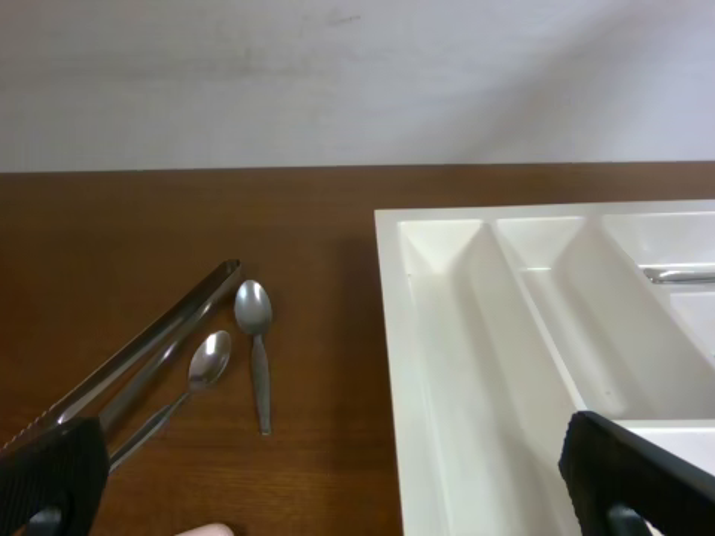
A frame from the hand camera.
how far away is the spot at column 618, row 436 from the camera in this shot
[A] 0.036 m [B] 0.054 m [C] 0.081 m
C
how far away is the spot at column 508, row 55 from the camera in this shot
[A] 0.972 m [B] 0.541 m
B
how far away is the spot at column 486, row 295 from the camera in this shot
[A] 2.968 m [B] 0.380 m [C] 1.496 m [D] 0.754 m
B
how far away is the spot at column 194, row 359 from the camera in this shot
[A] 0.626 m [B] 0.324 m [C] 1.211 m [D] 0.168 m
B
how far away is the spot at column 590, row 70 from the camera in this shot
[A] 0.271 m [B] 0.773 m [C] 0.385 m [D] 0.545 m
D
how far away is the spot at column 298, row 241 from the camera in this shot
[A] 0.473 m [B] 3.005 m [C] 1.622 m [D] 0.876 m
A
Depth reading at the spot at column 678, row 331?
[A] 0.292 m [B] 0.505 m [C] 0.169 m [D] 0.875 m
A
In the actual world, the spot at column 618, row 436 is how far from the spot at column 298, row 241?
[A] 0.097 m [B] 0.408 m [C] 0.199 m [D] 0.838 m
B
